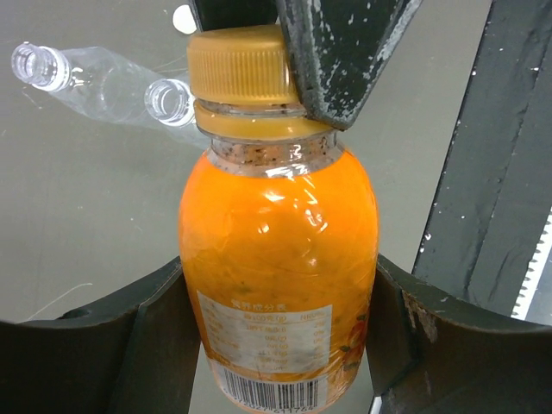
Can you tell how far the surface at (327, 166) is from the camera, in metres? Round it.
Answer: It's 0.08 m away.
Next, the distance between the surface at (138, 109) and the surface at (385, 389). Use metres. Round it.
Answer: About 0.33 m, straight-line.
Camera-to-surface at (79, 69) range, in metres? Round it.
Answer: The camera is 0.26 m from the surface at (79, 69).
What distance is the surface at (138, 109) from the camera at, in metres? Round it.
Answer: 0.33 m or so.
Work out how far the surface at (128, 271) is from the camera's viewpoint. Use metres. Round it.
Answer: I'd say 0.48 m.
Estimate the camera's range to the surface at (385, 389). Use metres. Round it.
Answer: Close to 0.10 m.
